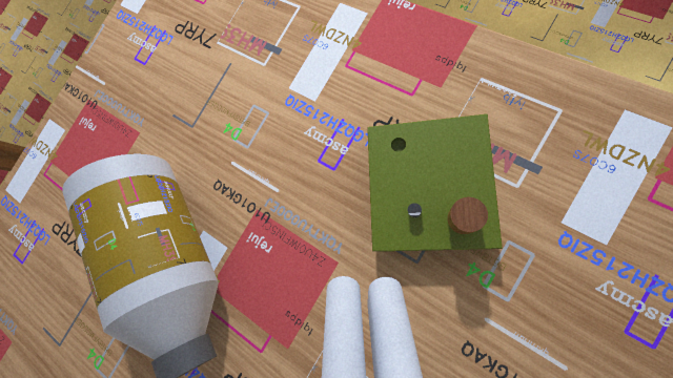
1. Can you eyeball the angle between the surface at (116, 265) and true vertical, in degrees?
79
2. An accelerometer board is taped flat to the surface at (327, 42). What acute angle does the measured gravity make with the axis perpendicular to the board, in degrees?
0
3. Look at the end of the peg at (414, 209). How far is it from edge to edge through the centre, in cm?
0.7
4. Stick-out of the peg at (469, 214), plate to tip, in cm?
2.2
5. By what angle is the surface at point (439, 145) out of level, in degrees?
0
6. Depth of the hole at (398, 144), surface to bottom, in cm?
0.5
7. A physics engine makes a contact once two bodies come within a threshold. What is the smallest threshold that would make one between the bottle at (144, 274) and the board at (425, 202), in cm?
9.2
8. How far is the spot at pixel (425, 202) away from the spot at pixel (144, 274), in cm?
14.9
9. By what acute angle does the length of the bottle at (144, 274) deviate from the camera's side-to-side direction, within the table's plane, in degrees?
61
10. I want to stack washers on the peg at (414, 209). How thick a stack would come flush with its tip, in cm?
0.8
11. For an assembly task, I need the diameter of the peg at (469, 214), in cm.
1.6
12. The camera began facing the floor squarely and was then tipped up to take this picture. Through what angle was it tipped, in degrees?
18
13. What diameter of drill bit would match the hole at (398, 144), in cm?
0.8
